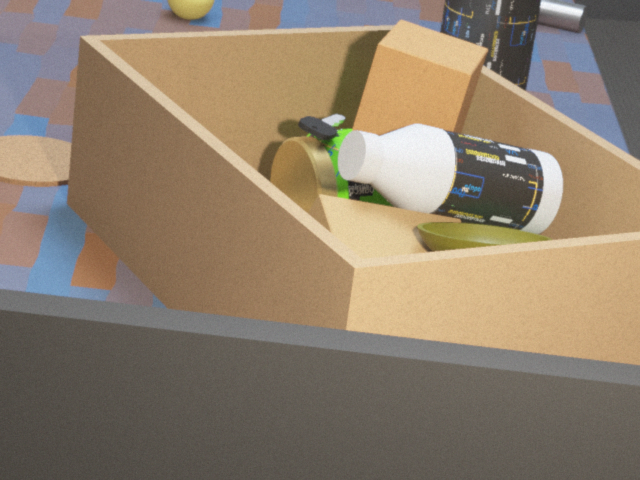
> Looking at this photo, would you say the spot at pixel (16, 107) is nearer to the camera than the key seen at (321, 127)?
nope
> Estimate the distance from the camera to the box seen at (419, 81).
approx. 1.26m
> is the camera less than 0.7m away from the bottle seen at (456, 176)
nope
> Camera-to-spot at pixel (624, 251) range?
approx. 1.10m
